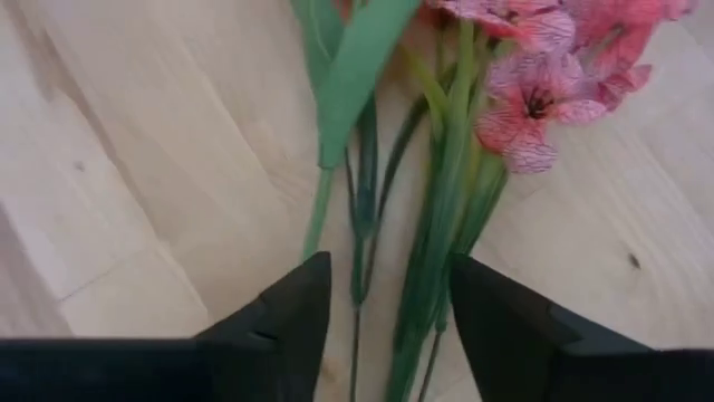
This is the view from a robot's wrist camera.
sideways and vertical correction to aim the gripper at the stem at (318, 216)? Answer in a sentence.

Centering the claw on the stem at (318, 216) means moving it 3 cm left and 0 cm up.

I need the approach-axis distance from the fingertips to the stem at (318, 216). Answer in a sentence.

The remaining forward travel before the fingers are even with the stem at (318, 216) is 4 cm.

